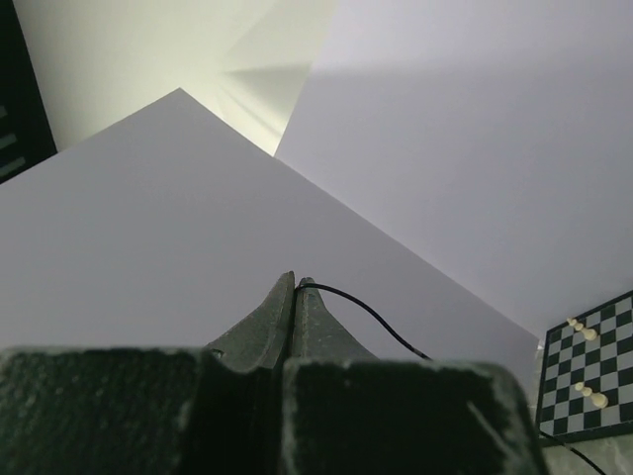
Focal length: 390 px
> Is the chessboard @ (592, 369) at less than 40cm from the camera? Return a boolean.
False
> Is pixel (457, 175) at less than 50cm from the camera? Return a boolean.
False
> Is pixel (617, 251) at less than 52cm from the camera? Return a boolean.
False
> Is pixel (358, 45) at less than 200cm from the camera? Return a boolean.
True
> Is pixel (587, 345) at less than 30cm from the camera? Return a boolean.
False
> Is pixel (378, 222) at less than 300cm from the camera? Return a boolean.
True
